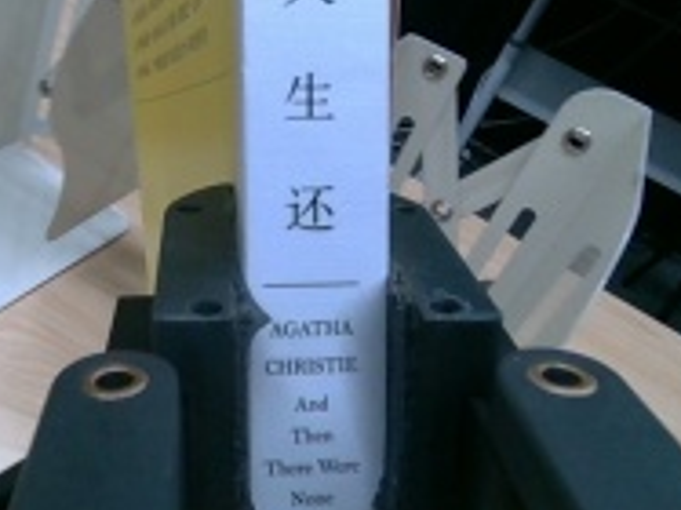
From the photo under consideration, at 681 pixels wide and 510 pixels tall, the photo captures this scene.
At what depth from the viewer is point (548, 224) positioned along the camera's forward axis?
1.046 ft

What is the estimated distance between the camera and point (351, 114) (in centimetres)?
7.8

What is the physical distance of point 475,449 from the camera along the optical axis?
0.081m

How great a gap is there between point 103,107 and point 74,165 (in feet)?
0.119

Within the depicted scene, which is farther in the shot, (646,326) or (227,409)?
(646,326)

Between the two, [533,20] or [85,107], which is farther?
[533,20]

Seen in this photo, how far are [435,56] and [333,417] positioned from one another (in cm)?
24.6

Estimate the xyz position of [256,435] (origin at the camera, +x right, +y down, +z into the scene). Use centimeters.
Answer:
(-0.9, 1.9, 8.3)

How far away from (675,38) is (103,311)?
189.8cm

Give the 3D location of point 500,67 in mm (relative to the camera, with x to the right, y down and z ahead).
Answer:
(382, -458, 1967)

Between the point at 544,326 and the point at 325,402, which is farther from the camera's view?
the point at 544,326

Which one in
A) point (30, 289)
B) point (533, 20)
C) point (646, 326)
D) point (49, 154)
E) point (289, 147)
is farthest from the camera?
point (533, 20)

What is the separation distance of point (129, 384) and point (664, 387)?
46.9cm

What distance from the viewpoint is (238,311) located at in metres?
0.080

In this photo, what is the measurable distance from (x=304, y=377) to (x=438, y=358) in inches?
0.55

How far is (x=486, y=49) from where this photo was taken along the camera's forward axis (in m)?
2.050

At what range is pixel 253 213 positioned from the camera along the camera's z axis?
79 mm

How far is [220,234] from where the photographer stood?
9.2 centimetres

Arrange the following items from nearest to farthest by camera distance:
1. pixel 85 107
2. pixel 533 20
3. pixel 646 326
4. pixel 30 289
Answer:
1. pixel 85 107
2. pixel 30 289
3. pixel 646 326
4. pixel 533 20

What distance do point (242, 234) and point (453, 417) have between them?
0.090 feet

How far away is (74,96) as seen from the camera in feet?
0.965

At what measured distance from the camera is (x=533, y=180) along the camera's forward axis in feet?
1.034

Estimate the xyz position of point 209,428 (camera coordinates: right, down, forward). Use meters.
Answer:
(-0.013, 0.017, 0.078)
